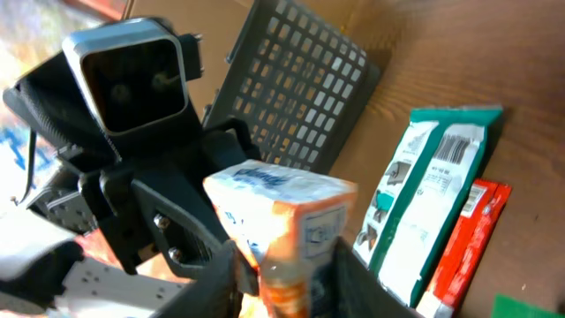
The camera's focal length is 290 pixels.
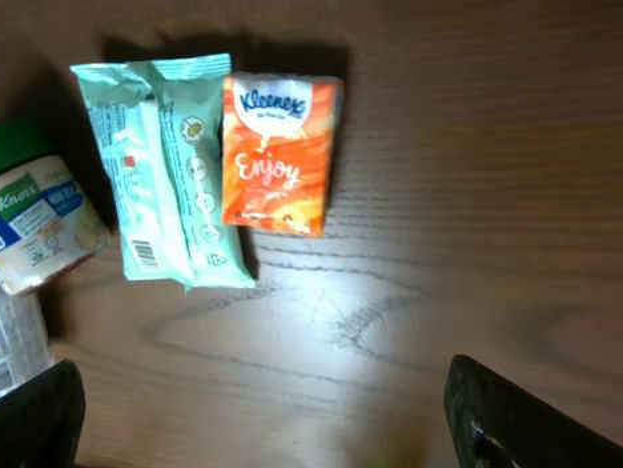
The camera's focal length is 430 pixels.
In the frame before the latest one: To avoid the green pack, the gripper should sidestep left.
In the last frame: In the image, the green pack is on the left.
